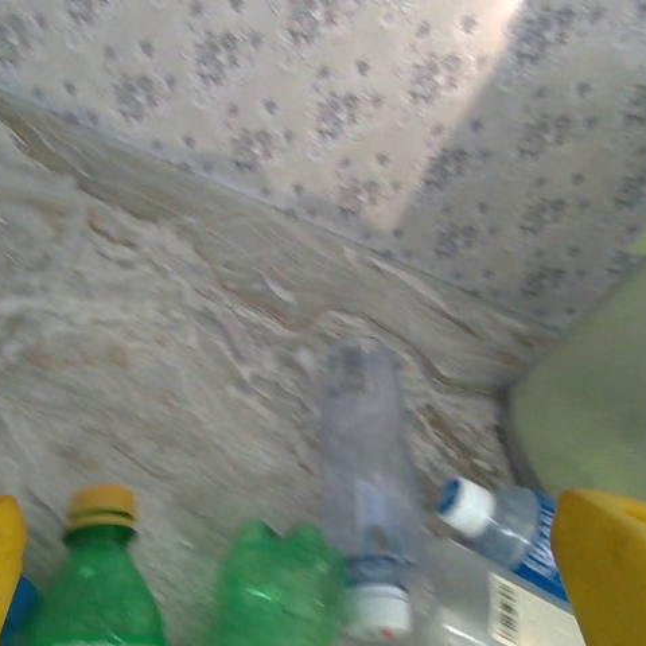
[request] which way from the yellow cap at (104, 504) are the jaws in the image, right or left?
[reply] right
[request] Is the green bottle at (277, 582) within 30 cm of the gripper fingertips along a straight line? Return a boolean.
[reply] true
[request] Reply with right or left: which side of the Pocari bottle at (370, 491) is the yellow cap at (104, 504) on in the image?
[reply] left
